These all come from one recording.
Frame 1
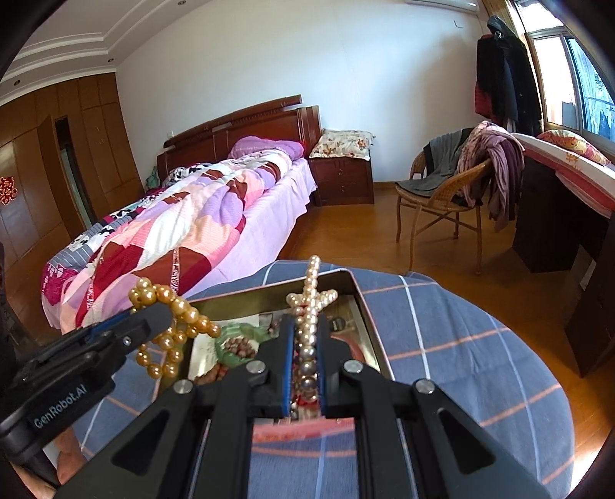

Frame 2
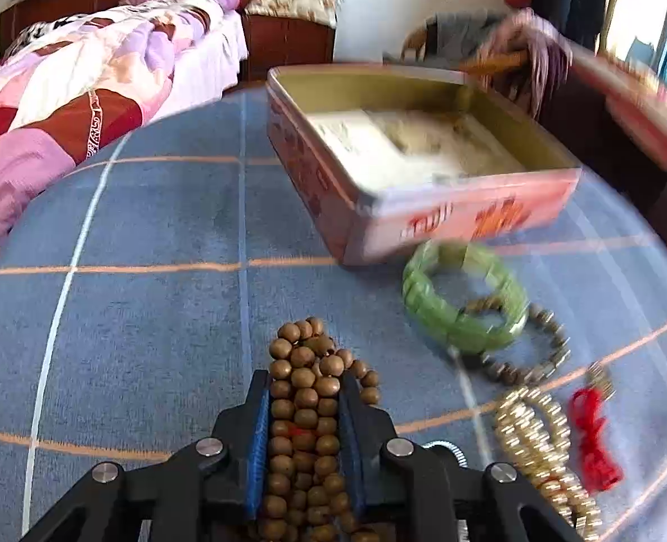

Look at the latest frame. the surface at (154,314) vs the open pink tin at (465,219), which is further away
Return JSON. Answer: {"result": "open pink tin at (465,219)"}
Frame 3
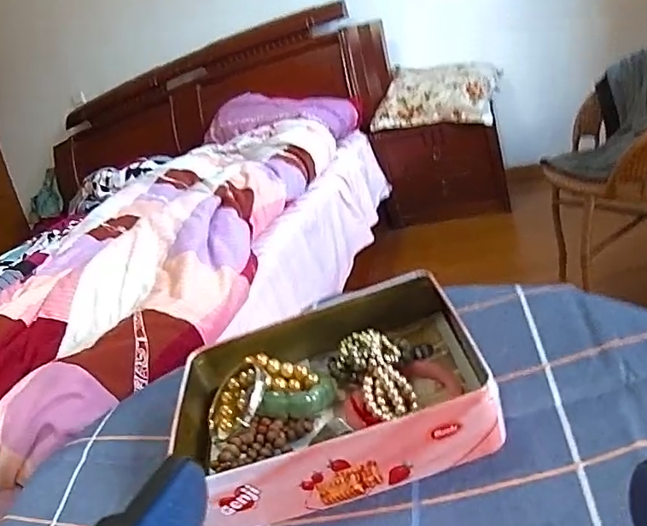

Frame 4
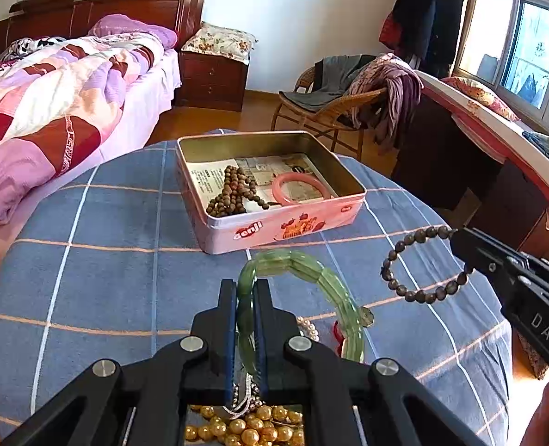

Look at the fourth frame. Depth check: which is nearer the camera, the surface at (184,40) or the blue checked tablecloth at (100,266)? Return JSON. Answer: {"result": "blue checked tablecloth at (100,266)"}
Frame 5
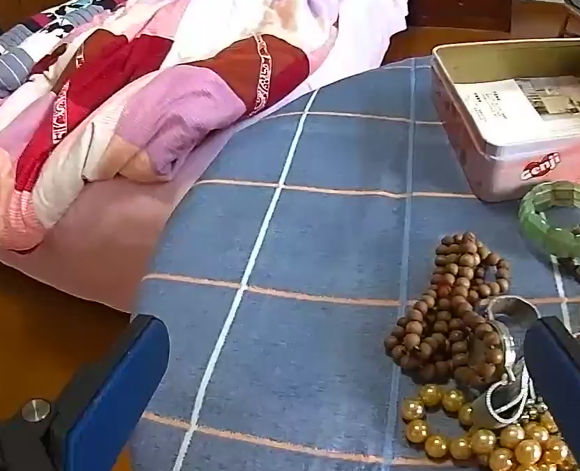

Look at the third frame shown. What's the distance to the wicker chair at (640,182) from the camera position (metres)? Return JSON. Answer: {"result_m": 0.98}
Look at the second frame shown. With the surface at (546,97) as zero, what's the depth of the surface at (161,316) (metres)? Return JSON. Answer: {"result_m": -0.76}
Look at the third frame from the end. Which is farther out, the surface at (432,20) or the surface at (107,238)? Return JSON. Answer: {"result": "surface at (432,20)"}
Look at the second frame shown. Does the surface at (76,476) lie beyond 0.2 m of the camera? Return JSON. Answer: {"result": false}
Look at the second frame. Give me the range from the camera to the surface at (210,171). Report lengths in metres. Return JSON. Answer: {"result_m": 0.20}
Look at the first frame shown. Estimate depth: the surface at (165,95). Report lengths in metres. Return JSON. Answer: {"result_m": 2.04}
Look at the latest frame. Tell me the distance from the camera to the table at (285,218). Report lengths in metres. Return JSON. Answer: {"result_m": 0.29}
